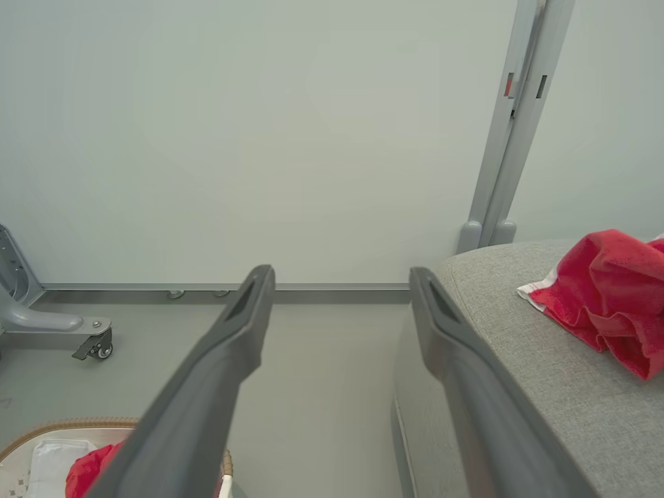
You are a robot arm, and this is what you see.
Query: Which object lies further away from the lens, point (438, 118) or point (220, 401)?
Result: point (438, 118)
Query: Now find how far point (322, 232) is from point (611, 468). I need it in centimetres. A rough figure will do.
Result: 55 cm
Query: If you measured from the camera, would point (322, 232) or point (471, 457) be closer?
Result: point (471, 457)
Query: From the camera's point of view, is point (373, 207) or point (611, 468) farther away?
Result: point (373, 207)
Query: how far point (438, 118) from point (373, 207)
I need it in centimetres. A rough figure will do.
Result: 19 cm
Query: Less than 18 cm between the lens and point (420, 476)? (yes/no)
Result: no
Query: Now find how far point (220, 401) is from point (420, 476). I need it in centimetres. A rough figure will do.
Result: 37 cm
